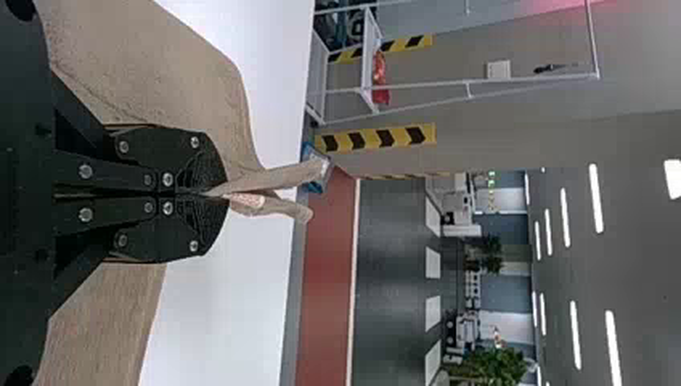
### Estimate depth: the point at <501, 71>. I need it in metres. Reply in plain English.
From where the picture was taken, the point at <501, 71> is about 1.970 m away.

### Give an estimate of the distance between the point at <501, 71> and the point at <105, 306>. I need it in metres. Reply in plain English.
Straight-line distance, the point at <501, 71> to the point at <105, 306>: 2.160 m.

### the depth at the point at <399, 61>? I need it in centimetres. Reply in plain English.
Measured from the camera, the point at <399, 61> is 225.6 cm away.

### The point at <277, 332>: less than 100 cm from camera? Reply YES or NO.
YES

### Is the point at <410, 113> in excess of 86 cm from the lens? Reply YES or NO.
YES

